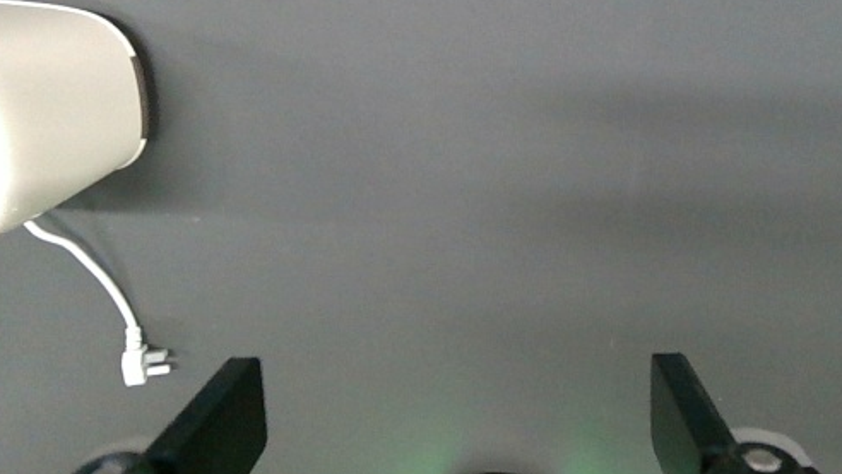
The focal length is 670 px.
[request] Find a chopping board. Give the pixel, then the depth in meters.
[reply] chopping board not found
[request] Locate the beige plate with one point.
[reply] can't see any beige plate
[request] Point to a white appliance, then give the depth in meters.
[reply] (35, 113), 0.421 metres
